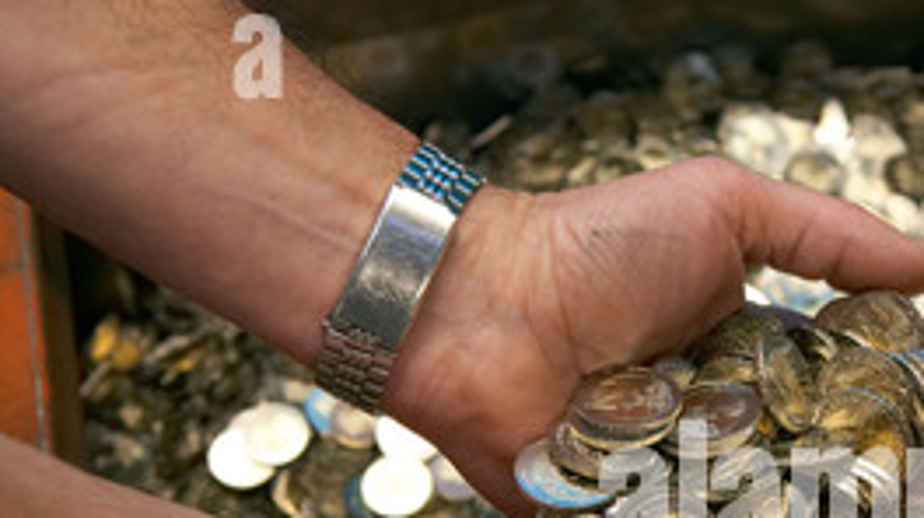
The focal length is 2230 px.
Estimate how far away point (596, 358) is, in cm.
52.3
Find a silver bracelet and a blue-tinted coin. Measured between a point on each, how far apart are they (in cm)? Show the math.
Silver bracelet: at (393, 278), depth ≈ 50.6 cm
Blue-tinted coin: at (554, 481), depth ≈ 50.0 cm
Difference in the image plane ≈ 5.9 cm
Depth difference = 50.6 − 50.0 = 0.6 cm
Total distance = √(difference in the image plane² + depth difference²) = √(5.9² + 0.6²) = 5.9 cm
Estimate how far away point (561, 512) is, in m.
0.50
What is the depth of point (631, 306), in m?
0.52
